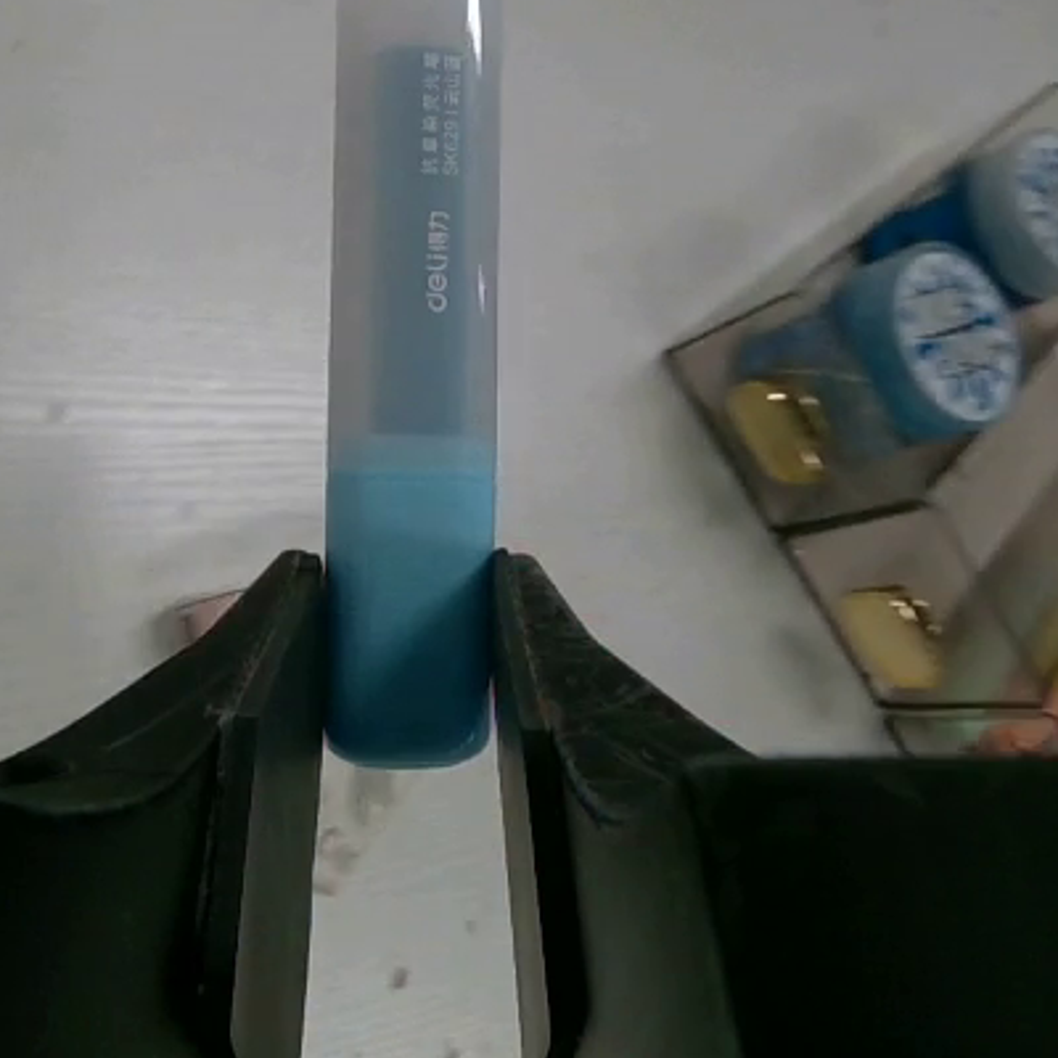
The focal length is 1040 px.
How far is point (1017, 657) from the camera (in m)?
0.326
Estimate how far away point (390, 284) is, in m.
0.139
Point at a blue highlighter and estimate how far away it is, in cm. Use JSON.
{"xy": [411, 390], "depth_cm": 13.8}
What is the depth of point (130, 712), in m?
0.087
